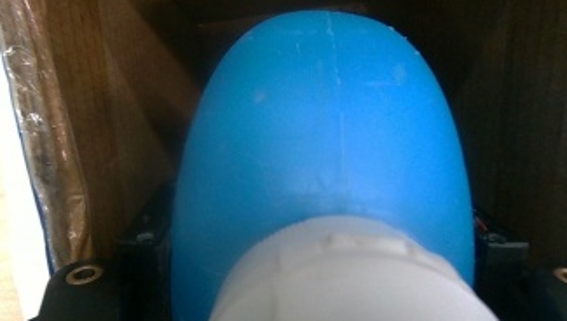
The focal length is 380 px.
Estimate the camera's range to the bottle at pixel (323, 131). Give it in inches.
2.9 inches
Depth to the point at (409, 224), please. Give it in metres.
0.073 metres
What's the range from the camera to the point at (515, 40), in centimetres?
9.2 centimetres
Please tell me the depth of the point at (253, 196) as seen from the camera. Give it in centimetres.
7.1 centimetres
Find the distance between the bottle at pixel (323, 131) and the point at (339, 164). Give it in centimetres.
0.7 centimetres
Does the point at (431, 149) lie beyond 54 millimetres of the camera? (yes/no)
Yes
